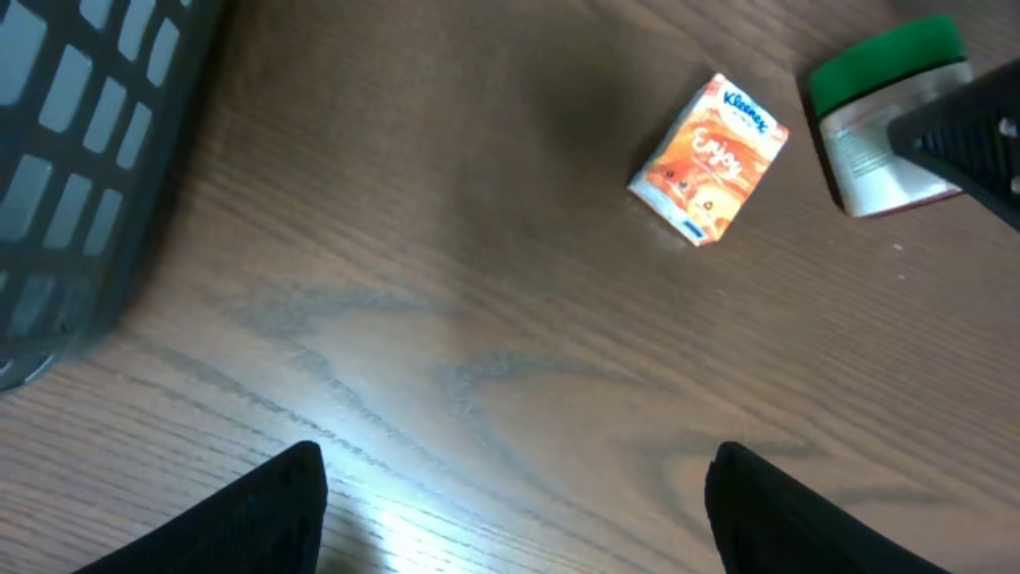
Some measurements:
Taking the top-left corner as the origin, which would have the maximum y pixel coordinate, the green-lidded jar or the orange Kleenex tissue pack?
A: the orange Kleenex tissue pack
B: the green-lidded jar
A
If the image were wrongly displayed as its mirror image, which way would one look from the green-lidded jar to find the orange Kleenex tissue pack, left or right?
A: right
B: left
A
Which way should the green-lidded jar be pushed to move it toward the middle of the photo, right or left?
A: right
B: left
B
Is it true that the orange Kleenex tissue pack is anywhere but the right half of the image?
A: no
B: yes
A
